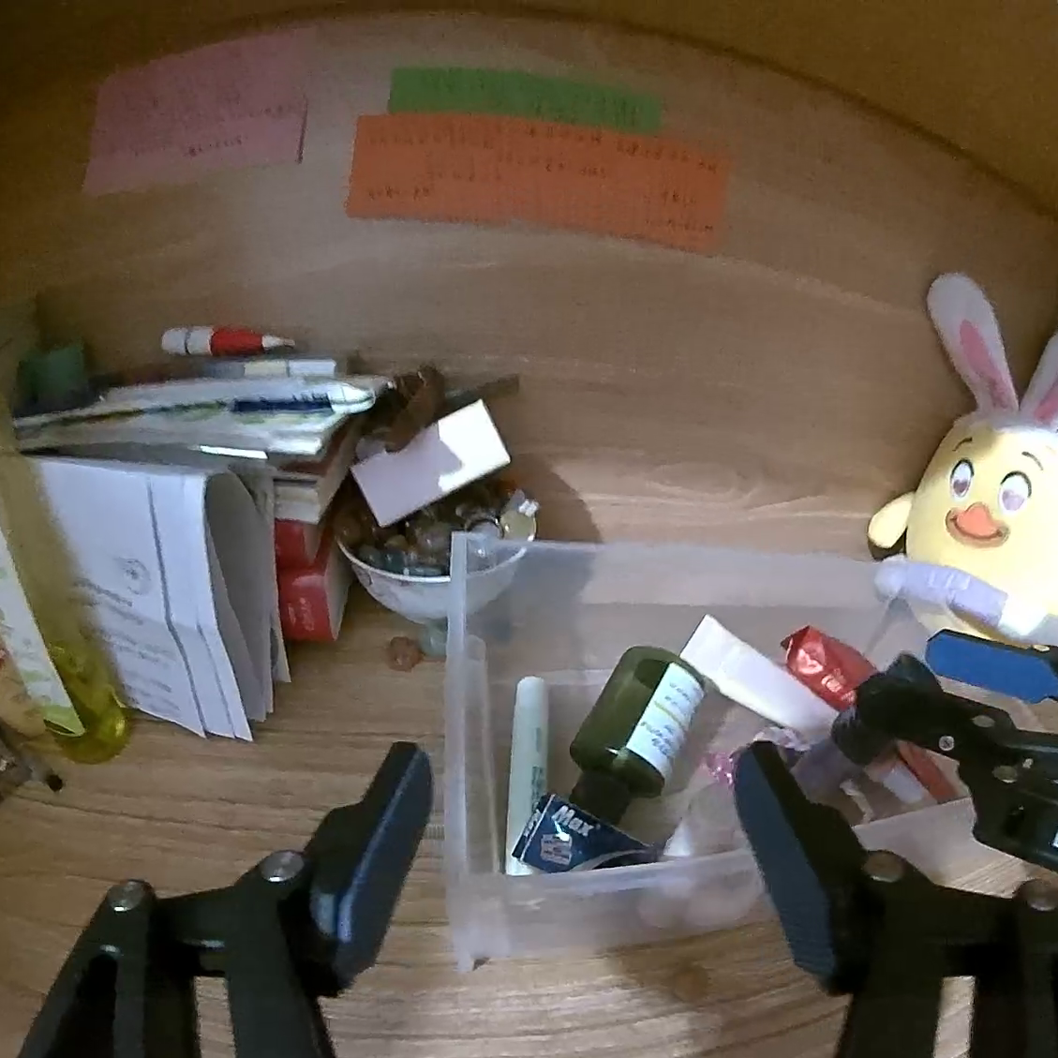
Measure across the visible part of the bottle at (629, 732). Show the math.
Physical span ≈ 3.8 cm
Opposite edges: (589, 712), (674, 755)
Span in the image = √((674 - 589)² + (755 - 712)²) = 95 px
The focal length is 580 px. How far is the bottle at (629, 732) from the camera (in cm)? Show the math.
Depth = focal length · physical span / span in the image = 580 · 3.8 / 95 = 23.2 cm
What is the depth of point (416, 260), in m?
0.263
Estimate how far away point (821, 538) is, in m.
0.430
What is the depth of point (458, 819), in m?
0.141
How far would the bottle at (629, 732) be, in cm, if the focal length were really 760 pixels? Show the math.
Depth = focal length · physical span / span in the image = 760 · 3.8 / 95 = 30.4 cm
